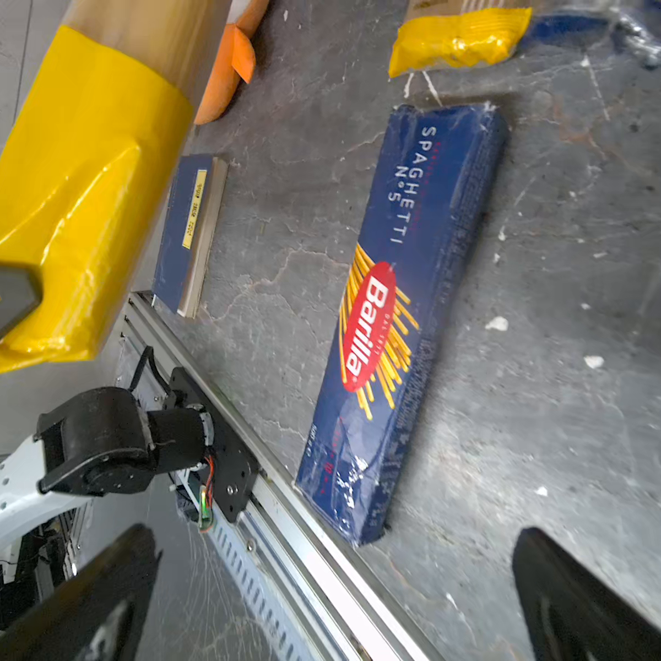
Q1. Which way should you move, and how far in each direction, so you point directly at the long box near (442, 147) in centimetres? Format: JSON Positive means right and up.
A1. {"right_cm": 6.6, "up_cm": 8.0}

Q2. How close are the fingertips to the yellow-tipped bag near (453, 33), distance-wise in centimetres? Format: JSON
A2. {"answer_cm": 26.4}

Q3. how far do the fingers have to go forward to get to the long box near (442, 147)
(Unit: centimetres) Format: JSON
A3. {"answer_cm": 18.1}

